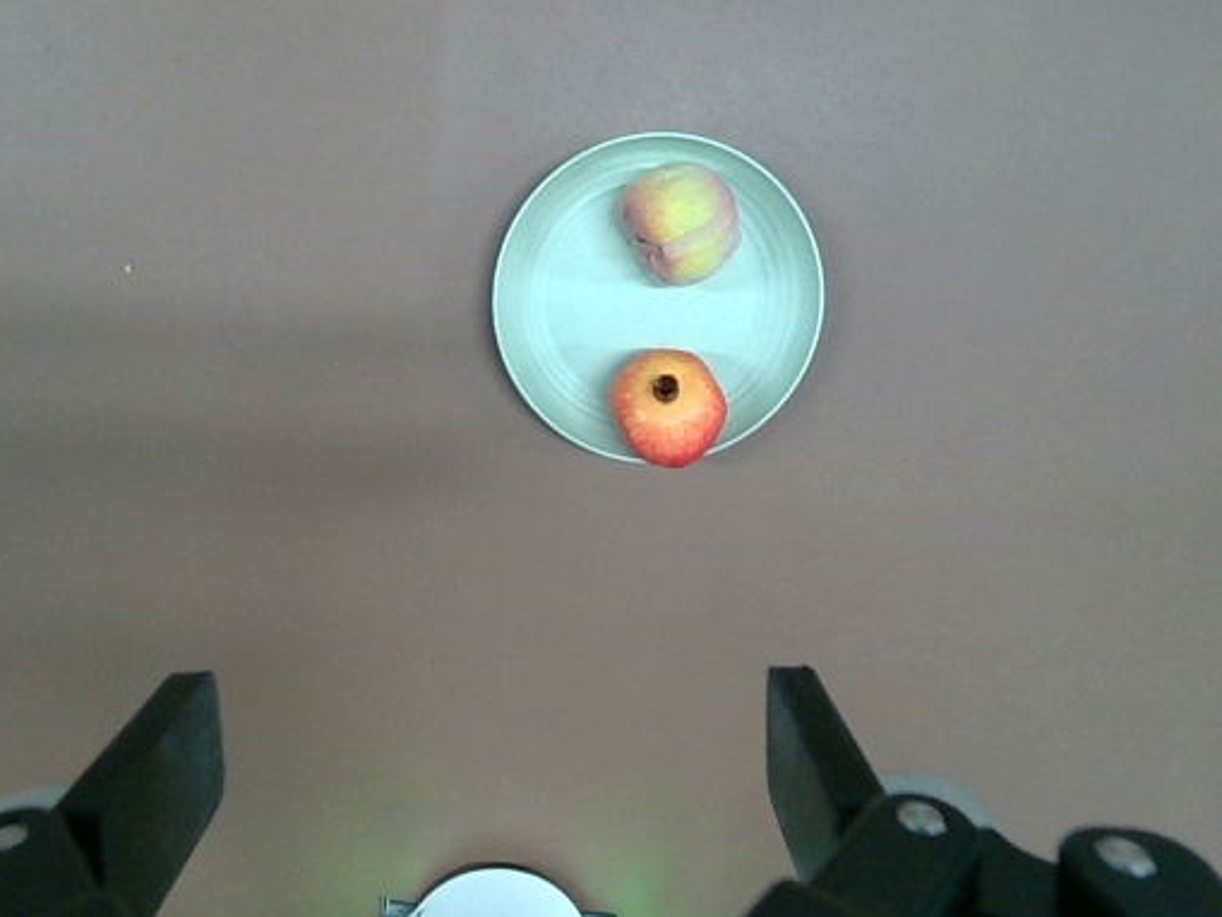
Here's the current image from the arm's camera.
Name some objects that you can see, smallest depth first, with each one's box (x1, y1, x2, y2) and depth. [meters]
green and pink apple: [619, 161, 742, 286]; 0.575 m
green and pink apple: [610, 348, 727, 468]; 0.592 m
turquoise plate: [492, 132, 823, 461]; 0.646 m

